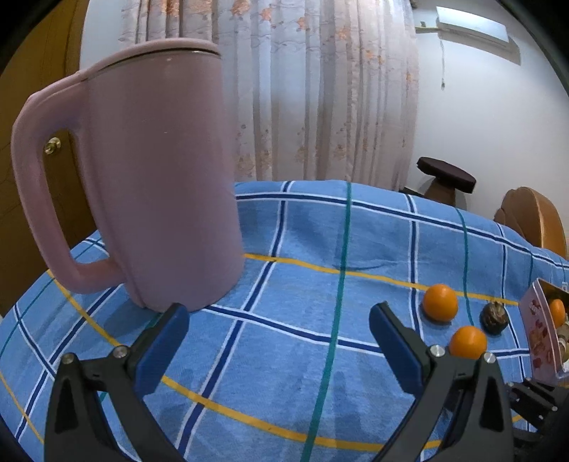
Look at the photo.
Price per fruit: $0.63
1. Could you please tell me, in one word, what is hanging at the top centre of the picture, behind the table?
Curtain
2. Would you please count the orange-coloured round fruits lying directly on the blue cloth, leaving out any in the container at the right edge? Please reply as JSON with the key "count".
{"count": 2}
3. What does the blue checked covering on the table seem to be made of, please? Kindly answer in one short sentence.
It seems to be made of woven fabric.
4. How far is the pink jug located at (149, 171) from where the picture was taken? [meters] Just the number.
0.112
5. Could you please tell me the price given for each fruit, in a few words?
$0.63 per fruit
